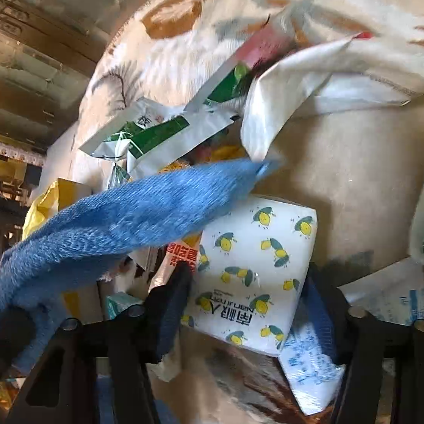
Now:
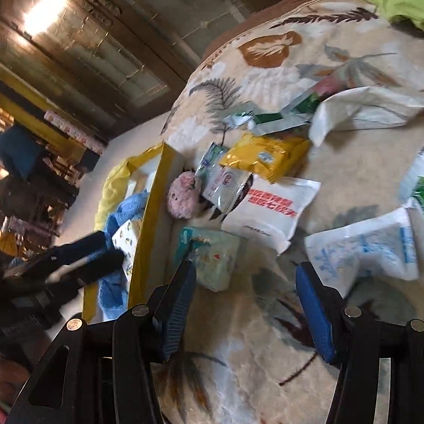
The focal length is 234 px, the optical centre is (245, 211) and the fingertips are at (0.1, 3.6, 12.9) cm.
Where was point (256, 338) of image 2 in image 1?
[232, 421]
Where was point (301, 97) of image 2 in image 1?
[218, 73]
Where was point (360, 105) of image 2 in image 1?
[328, 74]
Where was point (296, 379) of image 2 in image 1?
out of view
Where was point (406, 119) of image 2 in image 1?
[411, 95]
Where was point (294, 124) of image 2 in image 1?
[209, 131]
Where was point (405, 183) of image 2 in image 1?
[416, 211]
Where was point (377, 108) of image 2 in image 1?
[360, 77]
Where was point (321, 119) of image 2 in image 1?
[258, 111]
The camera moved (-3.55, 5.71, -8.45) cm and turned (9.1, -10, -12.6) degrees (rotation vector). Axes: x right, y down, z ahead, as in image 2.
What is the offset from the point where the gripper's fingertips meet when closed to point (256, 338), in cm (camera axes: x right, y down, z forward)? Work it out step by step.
In image 1: (232, 421)
Lens distortion: too large to triangulate
Depth ≈ 18.2 cm
Right of the camera ≈ 1.0 cm
Down from the camera ≈ 11.1 cm
From the fingertips = (right, down, depth) - fingertips = (1.0, 11.1, 18.2) - (0.1, 3.6, 12.9) = (0.9, 7.5, 5.3) cm
Is that point where the fingertips would close? no
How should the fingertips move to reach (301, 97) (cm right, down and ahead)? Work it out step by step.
In image 1: (218, 73)
Lens distortion: too large to triangulate
Depth ≈ 20.0 cm
Right of the camera ≈ 5.3 cm
Down from the camera ≈ -10.8 cm
From the fingertips = (right, down, depth) - fingertips = (5.3, -10.8, 20.0) - (0.1, 3.6, 12.9) = (5.2, -14.4, 7.1) cm
Is that point where the fingertips would close? no
